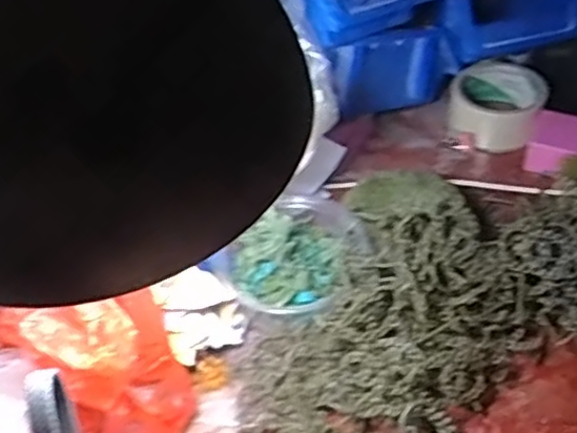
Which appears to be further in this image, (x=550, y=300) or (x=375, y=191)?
(x=375, y=191)

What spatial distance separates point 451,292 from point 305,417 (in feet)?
0.453

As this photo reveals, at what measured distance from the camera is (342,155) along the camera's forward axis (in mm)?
666

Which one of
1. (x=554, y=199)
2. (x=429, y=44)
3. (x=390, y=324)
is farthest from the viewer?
(x=429, y=44)

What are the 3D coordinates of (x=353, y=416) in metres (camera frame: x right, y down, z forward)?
(0.045, 0.138, 0.494)

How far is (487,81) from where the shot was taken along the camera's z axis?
77.9 centimetres

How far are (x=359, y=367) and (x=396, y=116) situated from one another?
363 millimetres

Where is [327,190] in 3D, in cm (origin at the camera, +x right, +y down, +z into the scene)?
(3.7, -2.4, 68.3)

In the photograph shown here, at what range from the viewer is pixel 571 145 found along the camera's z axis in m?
0.712

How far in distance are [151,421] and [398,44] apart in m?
0.421

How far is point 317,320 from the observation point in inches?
19.34

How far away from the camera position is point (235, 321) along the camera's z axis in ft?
1.787

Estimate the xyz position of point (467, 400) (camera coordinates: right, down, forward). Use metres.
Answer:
(0.123, 0.127, 0.494)

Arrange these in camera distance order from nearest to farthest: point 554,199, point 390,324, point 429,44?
point 390,324, point 554,199, point 429,44

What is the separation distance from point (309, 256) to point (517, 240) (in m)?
0.158

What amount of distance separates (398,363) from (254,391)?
0.103 meters

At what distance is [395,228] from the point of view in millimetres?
526

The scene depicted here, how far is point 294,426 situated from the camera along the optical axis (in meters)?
0.485

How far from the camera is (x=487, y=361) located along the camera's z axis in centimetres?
51.1

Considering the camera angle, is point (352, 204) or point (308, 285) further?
point (352, 204)

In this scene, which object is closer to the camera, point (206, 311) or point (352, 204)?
point (206, 311)

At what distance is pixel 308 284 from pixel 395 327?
7.4 centimetres

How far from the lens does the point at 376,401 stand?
1.571 feet
